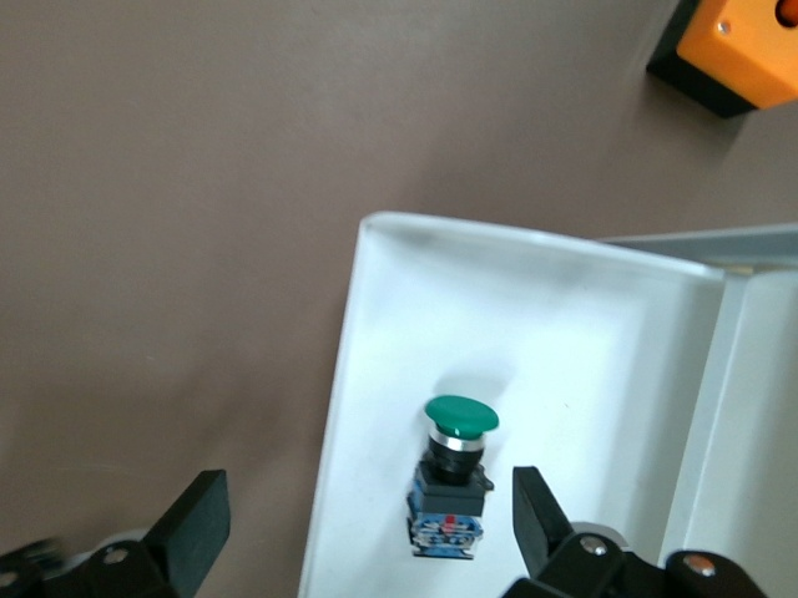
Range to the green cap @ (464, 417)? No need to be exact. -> 24cm
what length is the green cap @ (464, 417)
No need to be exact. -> 4cm
